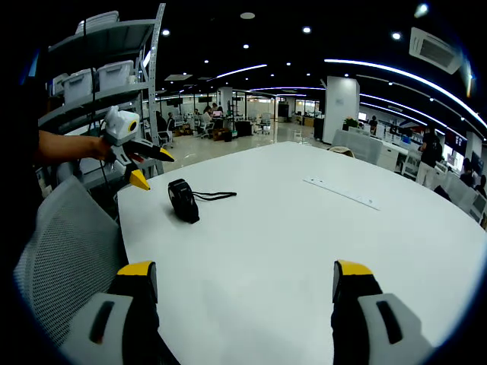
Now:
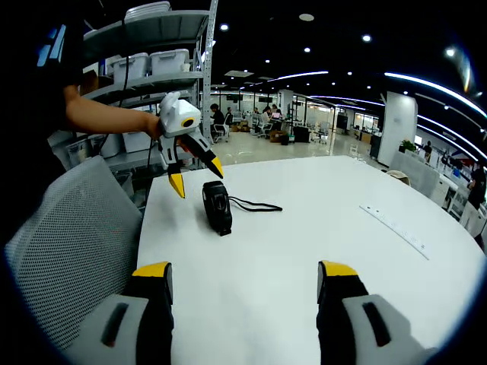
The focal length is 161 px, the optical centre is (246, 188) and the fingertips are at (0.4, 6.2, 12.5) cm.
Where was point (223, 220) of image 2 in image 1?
[191, 210]
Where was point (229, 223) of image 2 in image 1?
[196, 211]
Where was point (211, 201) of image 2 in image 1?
[179, 195]
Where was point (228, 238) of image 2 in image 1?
[198, 224]
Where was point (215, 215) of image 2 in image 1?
[183, 207]
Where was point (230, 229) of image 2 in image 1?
[198, 216]
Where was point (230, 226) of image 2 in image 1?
[197, 214]
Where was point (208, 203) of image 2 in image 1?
[175, 198]
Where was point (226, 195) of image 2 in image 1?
[189, 188]
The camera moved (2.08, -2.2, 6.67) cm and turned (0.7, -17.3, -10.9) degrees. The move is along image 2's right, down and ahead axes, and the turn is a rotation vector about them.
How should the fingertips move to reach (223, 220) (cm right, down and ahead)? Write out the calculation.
Same point in image 1: (191, 210)
Lens distortion: too large to triangulate
Depth ≈ 30.5 cm
Right of the camera = (x − centre x) × depth ÷ focal length = (223 − 246) × 30.5 ÷ 161 = -4.4 cm
Down from the camera = (y − centre y) × depth ÷ focal length = (220 − 188) × 30.5 ÷ 161 = 6.1 cm
Offset = (right, down, depth) − fingertips = (-4.4, 6.1, 30.5) − (0.4, 6.2, 12.5) = (-4.8, -0.1, 18.0) cm
Between the fingers? no
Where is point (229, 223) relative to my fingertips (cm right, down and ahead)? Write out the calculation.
Same point in image 1: (196, 211)
Lens distortion: small
Corrected for the turn = (196, 211) rotated by (-0.7, 17.3, 10.9) degrees = (242, 207)
Parallax in y = 207 − 223 = -16 px
Pixels from centre = 207 − 188 = 19 px
Depth = (focal length × move down − pixels from centre × move ahead) ÷ parallax = (161 × (-2.2) − 19 × 6.67) ÷ (-16) = (-354.2 − 126.73) ÷ (-16) = -480.93 ÷ (-16) = 30.1 cm
Right of the camera = (x − centre x) × depth ÷ focal length = (229 − 246) × 30.1 ÷ 161 = -3.2 cm
Down from the camera = (y − centre y) × depth ÷ focal length = (223 − 188) × 30.1 ÷ 161 = 6.5 cm
Offset = (right, down, depth) − fingertips = (-3.2, 6.5, 30.1) − (0.4, 6.2, 12.5) = (-3.6, 0.3, 17.6) cm
Between the fingers? no
